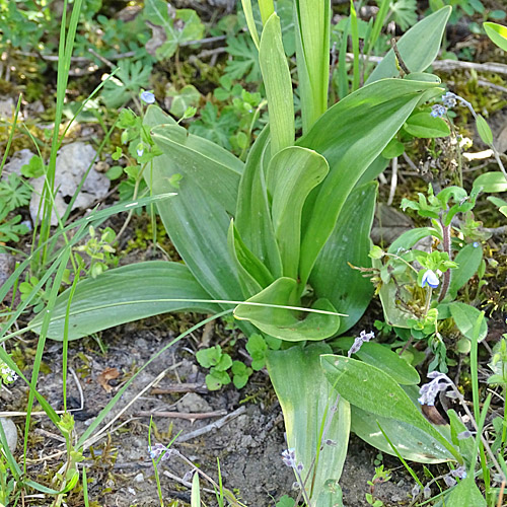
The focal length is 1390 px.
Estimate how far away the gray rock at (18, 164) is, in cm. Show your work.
Opposite edges: (25, 148), (6, 178)
True span ≈ 2.3 cm
Span in pixels = √((25 − 6)² + (178 − 148)²) = 36 px
Depth = focal length × true span / span in pixels = 1390 × 2.3 / 36 = 88.8 cm
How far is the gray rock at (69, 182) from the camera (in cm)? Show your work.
Opposite edges: (31, 218), (105, 175)
True span ≈ 5.5 cm
Span in pixels = √((105 − 31)² + (218 − 175)²) = 86 px
Depth = focal length × true span / span in pixels = 1390 × 5.5 / 86 = 88.9 cm
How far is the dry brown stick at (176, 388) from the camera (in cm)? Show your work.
Opposite edges: (151, 389), (207, 388)
True span ≈ 3.2 cm
Span in pixels = √((207 − 151)² + (389 − 388)²) = 56 px
Depth = focal length × true span / span in pixels = 1390 × 3.2 / 56 = 79.4 cm
